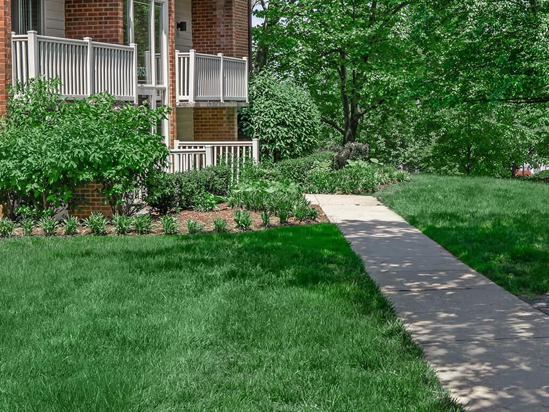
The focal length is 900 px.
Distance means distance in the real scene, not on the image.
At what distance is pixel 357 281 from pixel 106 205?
7.29 metres

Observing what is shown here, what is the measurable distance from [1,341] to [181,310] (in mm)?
1541

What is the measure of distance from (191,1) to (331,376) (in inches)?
783

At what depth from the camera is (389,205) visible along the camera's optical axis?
55.0 feet

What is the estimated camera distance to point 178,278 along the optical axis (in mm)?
9298

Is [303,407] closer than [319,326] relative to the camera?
Yes

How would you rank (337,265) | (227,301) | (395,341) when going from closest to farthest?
(395,341) < (227,301) < (337,265)

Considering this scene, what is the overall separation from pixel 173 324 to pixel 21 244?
15.2 feet

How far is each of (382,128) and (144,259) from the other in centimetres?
2605

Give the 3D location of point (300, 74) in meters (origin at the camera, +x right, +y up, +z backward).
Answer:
(0.90, 4.48, -30.46)

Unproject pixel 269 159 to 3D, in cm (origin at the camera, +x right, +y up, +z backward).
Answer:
(-12, 114, -2203)

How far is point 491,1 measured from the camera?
863 inches

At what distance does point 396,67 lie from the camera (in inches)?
1040

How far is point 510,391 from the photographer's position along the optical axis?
18.6 feet

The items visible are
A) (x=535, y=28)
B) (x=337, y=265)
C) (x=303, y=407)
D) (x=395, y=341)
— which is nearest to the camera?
(x=303, y=407)

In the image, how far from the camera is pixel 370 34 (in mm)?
27450

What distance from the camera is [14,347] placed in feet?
22.0

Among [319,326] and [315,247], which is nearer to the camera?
[319,326]

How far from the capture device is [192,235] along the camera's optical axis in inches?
494

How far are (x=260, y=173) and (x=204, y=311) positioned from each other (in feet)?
35.7

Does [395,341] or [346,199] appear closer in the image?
[395,341]

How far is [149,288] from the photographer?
28.8 feet

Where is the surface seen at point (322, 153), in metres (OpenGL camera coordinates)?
(1.28, 1.38, -23.59)
